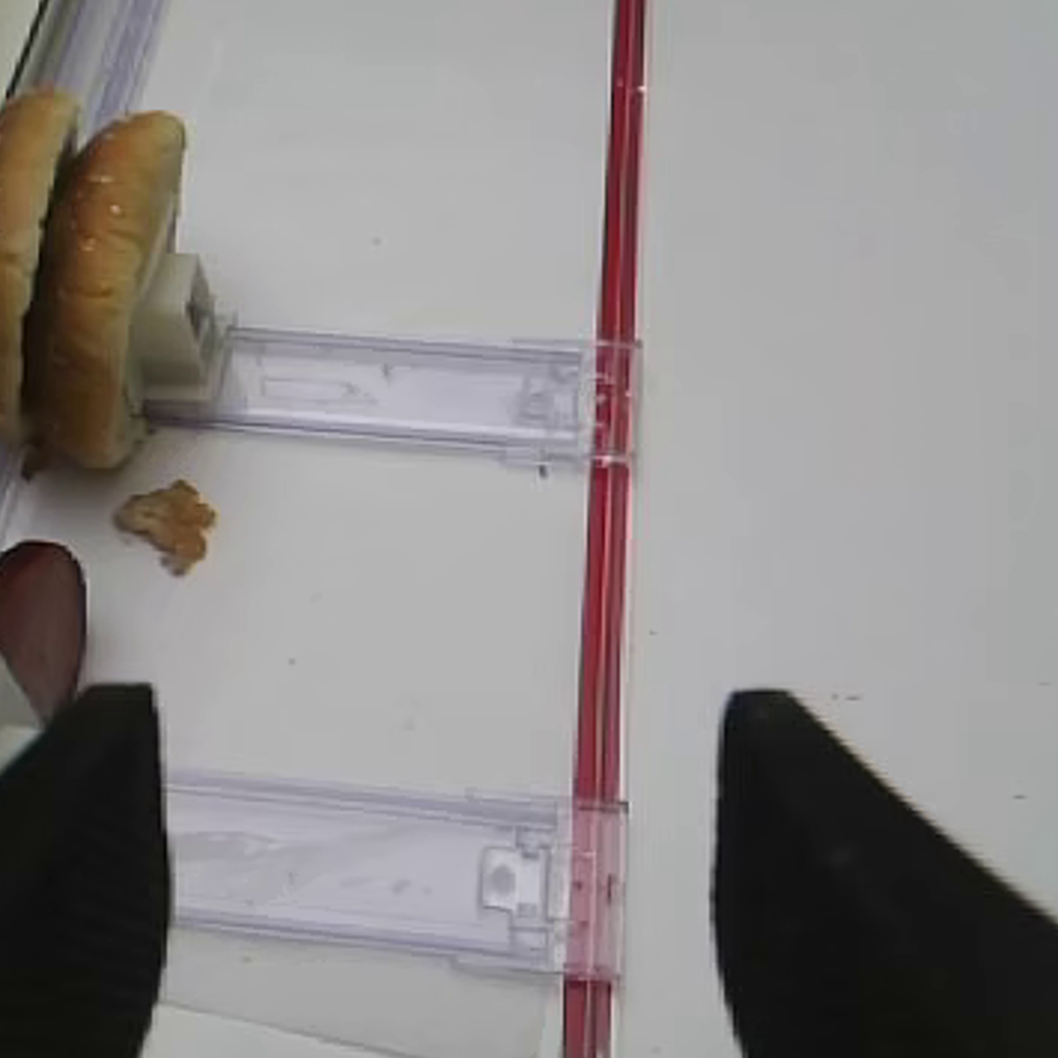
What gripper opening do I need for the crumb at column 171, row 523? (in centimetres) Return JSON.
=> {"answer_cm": 2.4}
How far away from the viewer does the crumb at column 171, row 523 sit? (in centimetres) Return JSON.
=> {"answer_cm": 36.8}
